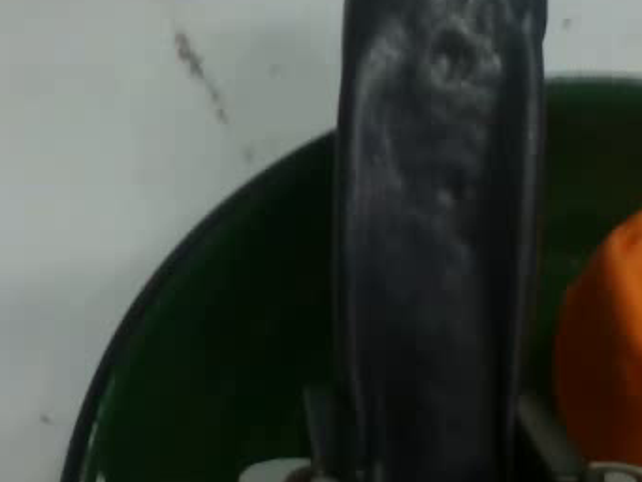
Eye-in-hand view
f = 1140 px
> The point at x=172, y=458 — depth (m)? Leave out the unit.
0.262
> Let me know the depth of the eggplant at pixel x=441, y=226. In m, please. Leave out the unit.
0.167
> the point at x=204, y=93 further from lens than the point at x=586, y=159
yes
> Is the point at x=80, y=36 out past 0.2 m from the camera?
yes
